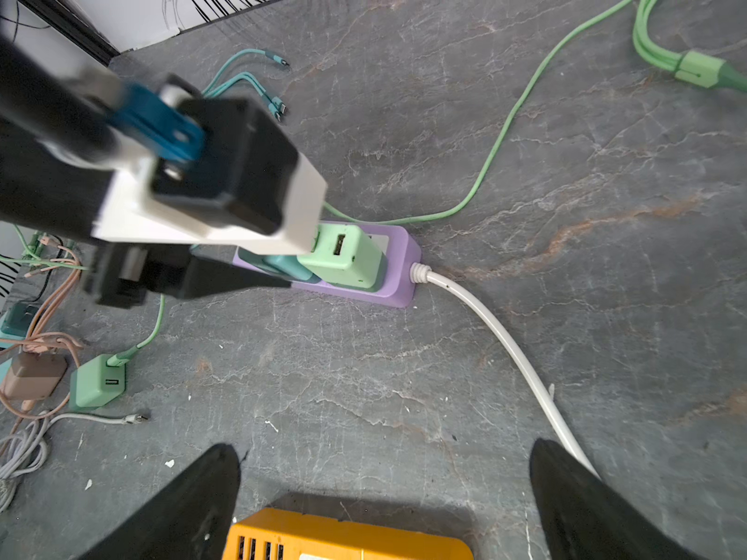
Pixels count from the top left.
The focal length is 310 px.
Q1. If a loop walks image rows from top to bottom, which of the orange power strip @ (x=347, y=540) or the purple power strip @ (x=401, y=271) does it hit first?
A1. the purple power strip

Q2. If the items were numbered upward starting from the bottom of the picture, which of the orange power strip @ (x=347, y=540) or the purple power strip @ (x=401, y=271) gets the smaller number?
A2. the orange power strip

